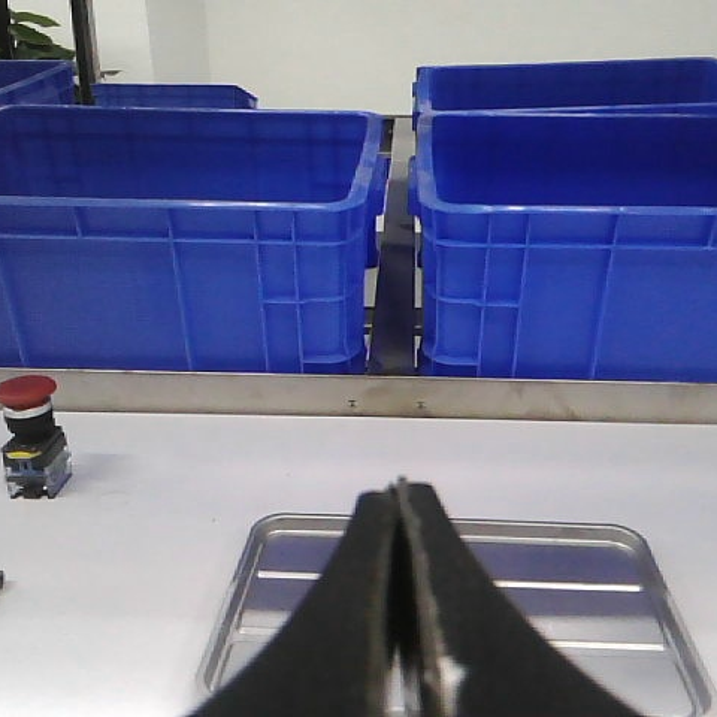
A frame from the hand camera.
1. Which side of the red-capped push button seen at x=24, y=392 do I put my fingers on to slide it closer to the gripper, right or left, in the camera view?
left
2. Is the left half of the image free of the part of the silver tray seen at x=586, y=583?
yes
